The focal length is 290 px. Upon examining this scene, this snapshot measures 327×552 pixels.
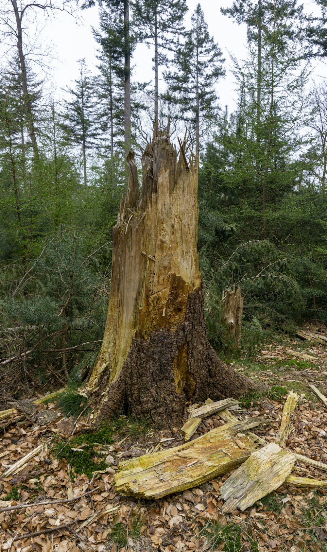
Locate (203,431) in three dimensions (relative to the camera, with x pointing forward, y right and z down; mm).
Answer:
(2693, 371, 1432)

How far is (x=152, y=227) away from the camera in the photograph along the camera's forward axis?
2.77 m

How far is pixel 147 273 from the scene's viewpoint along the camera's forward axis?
2736mm

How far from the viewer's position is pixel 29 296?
181 inches

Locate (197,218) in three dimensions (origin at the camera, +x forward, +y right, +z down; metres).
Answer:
(3.02, 0.34, -0.59)

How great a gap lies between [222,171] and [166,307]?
5.21 meters

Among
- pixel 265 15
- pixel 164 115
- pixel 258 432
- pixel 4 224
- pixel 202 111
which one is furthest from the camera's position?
pixel 202 111

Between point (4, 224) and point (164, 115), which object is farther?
point (4, 224)

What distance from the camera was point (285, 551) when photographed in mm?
1781

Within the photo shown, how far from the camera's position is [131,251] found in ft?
9.22

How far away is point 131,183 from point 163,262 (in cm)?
91

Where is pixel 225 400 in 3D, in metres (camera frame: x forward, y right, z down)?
(3.00, 0.63, 1.28)

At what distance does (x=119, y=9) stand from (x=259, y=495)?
16377mm

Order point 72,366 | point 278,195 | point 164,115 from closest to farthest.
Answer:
point 164,115, point 72,366, point 278,195

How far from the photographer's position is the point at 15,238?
5.86 metres

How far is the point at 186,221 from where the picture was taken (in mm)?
2867

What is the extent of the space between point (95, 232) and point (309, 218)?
5973 mm

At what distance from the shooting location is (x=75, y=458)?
2.38 metres

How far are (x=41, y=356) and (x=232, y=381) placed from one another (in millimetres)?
2396

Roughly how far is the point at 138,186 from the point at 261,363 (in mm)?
3422

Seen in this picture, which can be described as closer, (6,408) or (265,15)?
(6,408)

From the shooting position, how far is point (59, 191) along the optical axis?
18.5 feet

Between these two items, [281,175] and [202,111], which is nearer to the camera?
[281,175]
